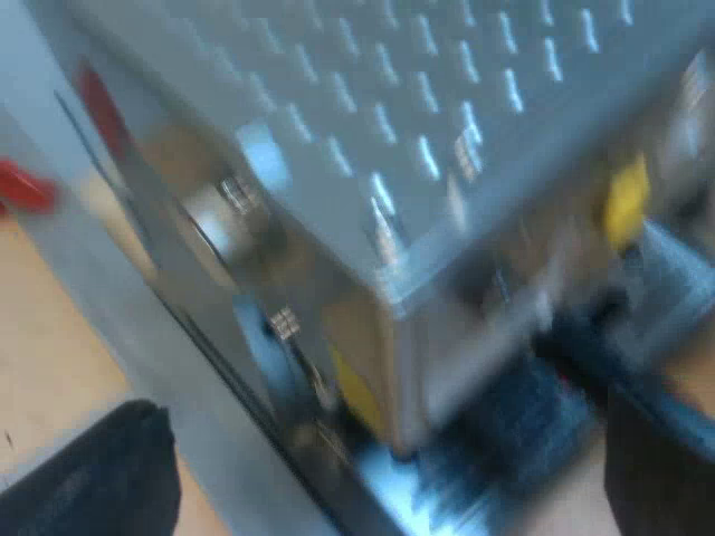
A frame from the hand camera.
From where the picture was taken, the point at <507, 399> is about 43.1 cm away.
The photo places the point at <11, 171> at a depth of 55.2 cm.
Relative to the point at <455, 136>, the point at <76, 314> is further back by 36.8 cm.
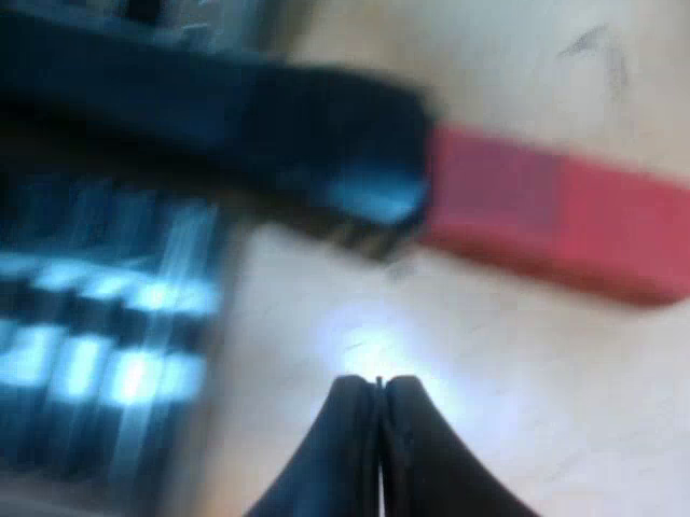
From where the picture was taken, the dark scuff near <591, 43> is about 34.8 cm away.
The photo places the point at <128, 389> at a depth of 21.7 cm.
Relative to the point at <183, 392>, the point at <373, 354> is further back by 6.5 cm.
